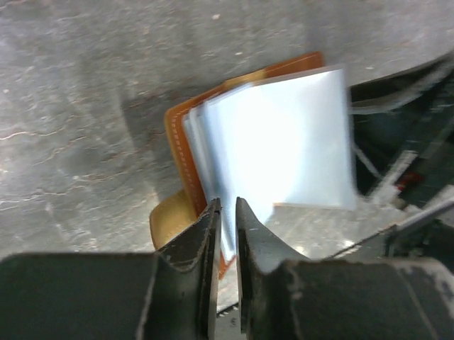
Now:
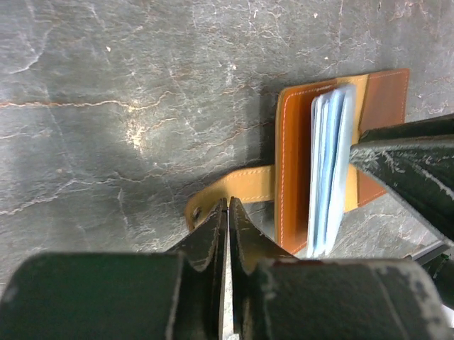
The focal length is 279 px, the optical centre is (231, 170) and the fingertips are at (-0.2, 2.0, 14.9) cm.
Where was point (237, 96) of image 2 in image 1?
[144, 107]
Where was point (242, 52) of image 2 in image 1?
[140, 67]
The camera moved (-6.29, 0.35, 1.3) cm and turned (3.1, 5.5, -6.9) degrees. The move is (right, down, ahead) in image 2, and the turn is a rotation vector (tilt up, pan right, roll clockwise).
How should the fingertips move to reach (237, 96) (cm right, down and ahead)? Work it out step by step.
Match in image 1: (144, 107)
Lens distortion: small
With the camera's turn undone = (144, 107) rotated by (-3.1, -5.5, 6.9) degrees = (123, 109)
Parallax in x = 123 - 237 = -114 px
Pixels from centre = 123 - 231 = -108 px
Depth = (focal length * move right - pixels from centre * move ahead) / parallax = (279 * (-6.29) - (-108) * 1.3) / (-114) = (-1754.91 - (-140.4)) / (-114) = -1614.51 / (-114) = 14.2 cm
Right of the camera = (x - centre x) * depth / focal length = (237 - 231) * 14.2 / 279 = 0.3 cm
Down from the camera = (y - centre y) * depth / focal length = (96 - 170) * 14.2 / 279 = -3.8 cm
From the fingertips = (right, down, depth) - fingertips = (0.3, -3.8, 14.2) - (-0.2, 2.0, 14.9) = (0.5, -5.8, -0.7) cm
Between the fingers? no
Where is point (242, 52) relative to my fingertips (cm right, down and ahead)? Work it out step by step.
Match in image 1: (140, 67)
Lens distortion: small
With the camera's turn undone = (140, 67) rotated by (-3.1, -5.5, 6.9) degrees = (124, 69)
Parallax in x = 124 - 242 = -118 px
Pixels from centre = 124 - 231 = -107 px
Depth = (focal length * move right - pixels from centre * move ahead) / parallax = (279 * (-6.29) - (-107) * 1.3) / (-118) = (-1754.91 - (-139.1)) / (-118) = -1615.81 / (-118) = 13.7 cm
Right of the camera = (x - centre x) * depth / focal length = (242 - 231) * 13.7 / 279 = 0.5 cm
Down from the camera = (y - centre y) * depth / focal length = (52 - 170) * 13.7 / 279 = -5.8 cm
From the fingertips = (right, down, depth) - fingertips = (0.5, -5.8, 13.7) - (-0.2, 2.0, 14.9) = (0.7, -7.8, -1.2) cm
Between the fingers? no
